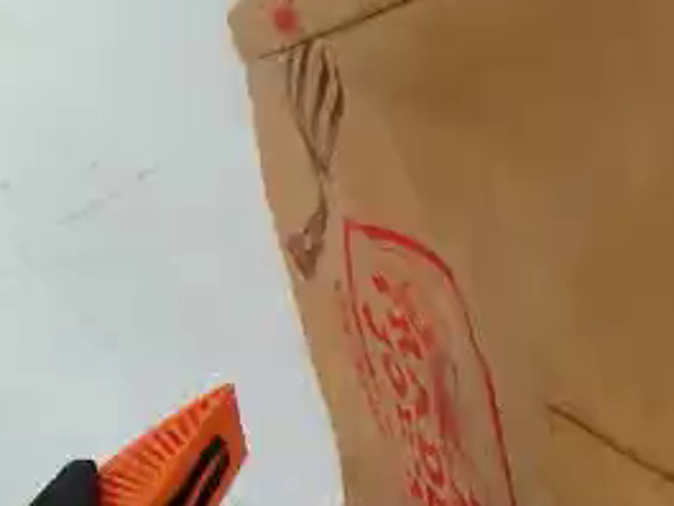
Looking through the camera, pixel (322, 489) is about 18 in away.
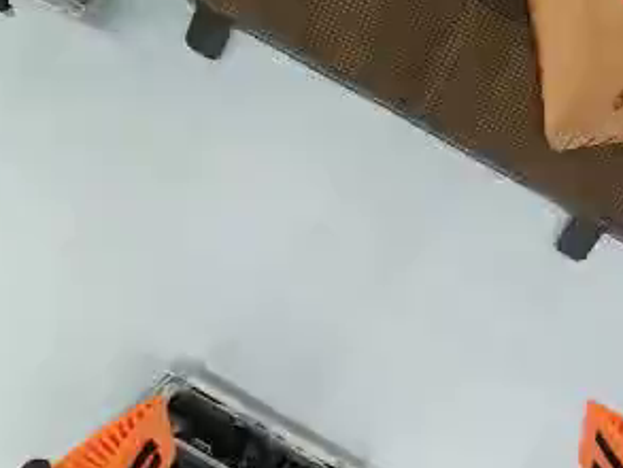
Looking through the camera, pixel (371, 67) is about 19 in away.
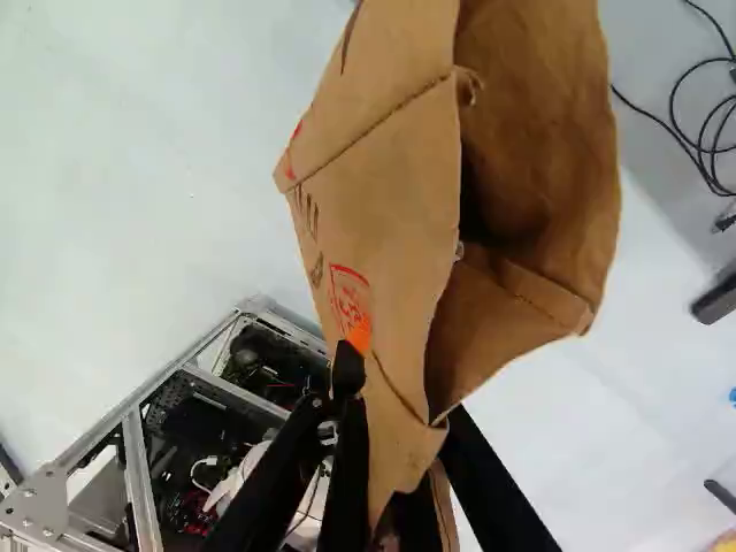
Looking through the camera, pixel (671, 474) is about 38 in away.
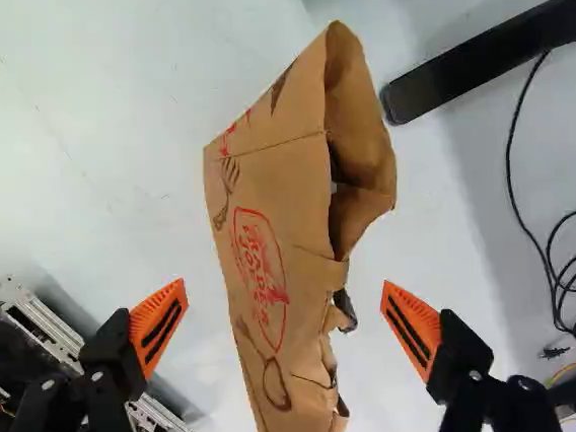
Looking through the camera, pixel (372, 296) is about 20 in away.
